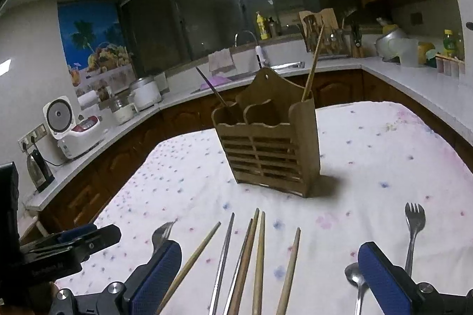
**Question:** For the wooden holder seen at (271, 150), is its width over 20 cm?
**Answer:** No.

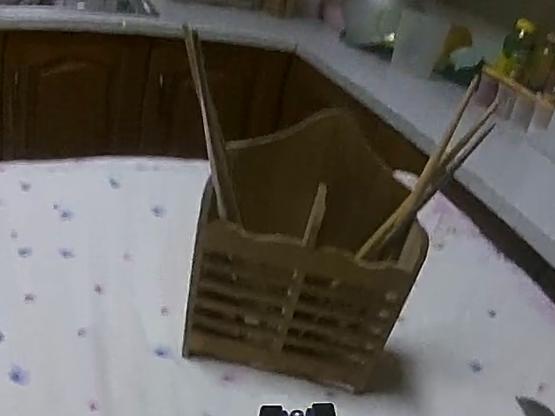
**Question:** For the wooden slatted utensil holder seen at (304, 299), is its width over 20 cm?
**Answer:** No.

